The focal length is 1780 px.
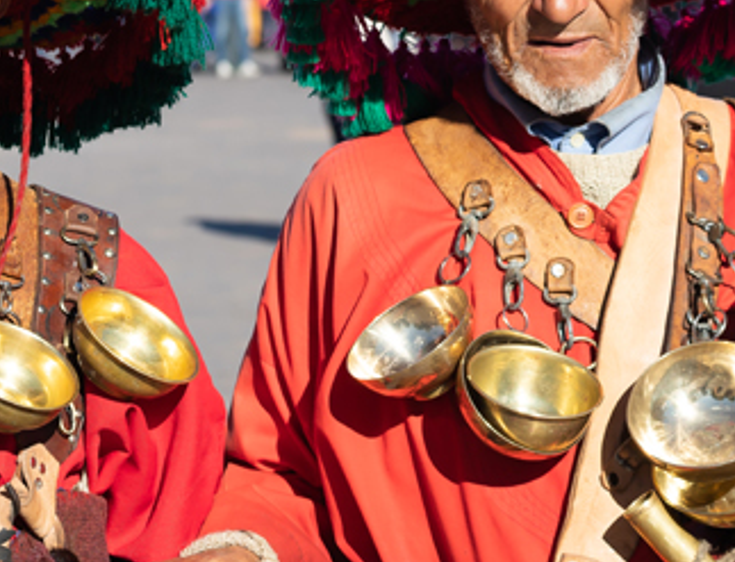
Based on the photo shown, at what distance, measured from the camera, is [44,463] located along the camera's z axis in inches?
91.6

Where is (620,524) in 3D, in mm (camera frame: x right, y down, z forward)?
(323, 311, 2350)

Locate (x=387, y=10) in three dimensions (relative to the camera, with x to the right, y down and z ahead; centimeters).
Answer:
(3, -41, 272)

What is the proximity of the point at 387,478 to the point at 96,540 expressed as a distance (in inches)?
15.6

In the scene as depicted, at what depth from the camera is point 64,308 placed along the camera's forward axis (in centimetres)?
239

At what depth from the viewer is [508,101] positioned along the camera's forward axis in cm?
255

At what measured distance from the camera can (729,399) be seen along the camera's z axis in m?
2.30

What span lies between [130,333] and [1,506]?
0.91ft

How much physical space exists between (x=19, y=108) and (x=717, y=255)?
1.12 m

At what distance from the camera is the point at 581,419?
230 centimetres

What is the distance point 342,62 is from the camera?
107 inches

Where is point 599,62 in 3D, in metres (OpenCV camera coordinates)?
(0.31, -0.30, 2.42)

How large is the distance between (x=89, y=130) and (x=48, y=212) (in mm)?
351

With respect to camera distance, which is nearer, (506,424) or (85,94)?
(506,424)

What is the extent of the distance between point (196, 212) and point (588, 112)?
9521 millimetres

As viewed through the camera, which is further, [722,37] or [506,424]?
[722,37]

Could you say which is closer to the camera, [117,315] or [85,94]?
[117,315]

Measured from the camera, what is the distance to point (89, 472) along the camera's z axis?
240cm

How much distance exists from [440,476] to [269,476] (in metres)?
0.27

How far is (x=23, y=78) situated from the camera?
2687 millimetres

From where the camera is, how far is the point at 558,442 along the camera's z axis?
91.1 inches
